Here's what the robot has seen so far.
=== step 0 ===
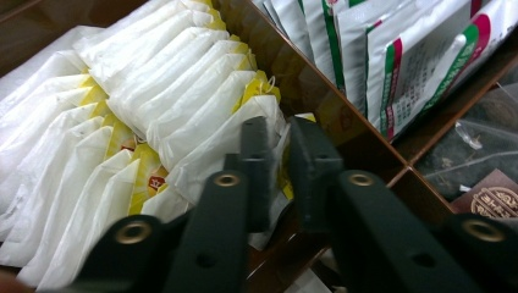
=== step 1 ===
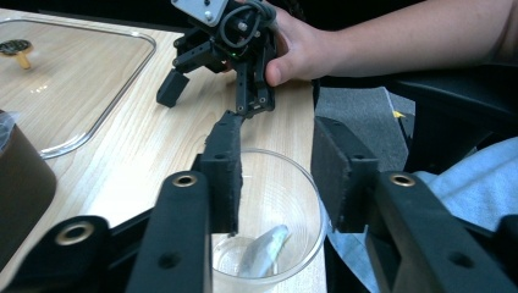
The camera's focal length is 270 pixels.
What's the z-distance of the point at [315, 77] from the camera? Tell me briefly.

Around 31.2 cm.

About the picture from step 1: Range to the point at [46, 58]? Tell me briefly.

Roughly 34.7 cm.

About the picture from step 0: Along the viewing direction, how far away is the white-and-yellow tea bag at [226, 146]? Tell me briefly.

10.4 cm, roughly.

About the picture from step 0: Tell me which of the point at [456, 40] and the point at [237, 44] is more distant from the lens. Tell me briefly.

The point at [237, 44] is further away.

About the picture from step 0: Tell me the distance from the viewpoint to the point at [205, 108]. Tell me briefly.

That's 10.4 cm.

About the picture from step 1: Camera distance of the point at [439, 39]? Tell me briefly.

Somewhere near 33.0 cm.

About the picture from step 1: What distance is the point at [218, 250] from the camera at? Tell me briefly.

19.8 cm.

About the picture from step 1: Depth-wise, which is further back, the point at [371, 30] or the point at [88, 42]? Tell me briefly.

I'd go with the point at [88, 42].

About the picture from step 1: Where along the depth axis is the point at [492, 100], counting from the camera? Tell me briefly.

Looks like 33.8 cm.

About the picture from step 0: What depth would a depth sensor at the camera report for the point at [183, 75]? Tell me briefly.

Roughly 10.6 cm from the viewpoint.

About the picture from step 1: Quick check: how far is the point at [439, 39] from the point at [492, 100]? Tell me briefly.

About 10.6 cm apart.

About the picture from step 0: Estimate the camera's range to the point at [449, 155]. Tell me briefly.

Roughly 10.2 cm from the viewpoint.

